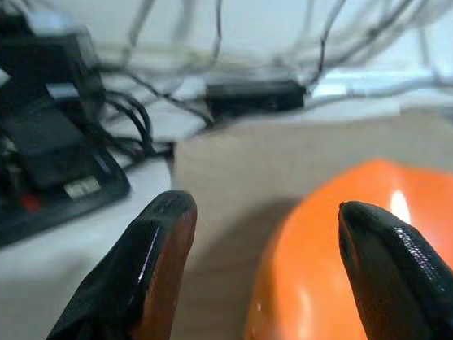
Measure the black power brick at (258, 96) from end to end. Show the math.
Real size ≈ 13.7 cm
Opposite edges: (206, 104), (305, 90)
Size in the image = √((305 − 206)² + (104 − 90)²) = 100 px
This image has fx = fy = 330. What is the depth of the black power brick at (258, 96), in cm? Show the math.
Depth = focal length × real size / size in the image = 330 × 13.7 / 100 = 45.2 cm
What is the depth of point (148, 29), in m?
0.437
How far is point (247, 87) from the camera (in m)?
0.452
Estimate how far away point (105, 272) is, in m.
0.065
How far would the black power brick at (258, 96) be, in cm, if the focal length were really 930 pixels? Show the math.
Depth = focal length × real size / size in the image = 930 × 13.7 / 100 = 127.4 cm
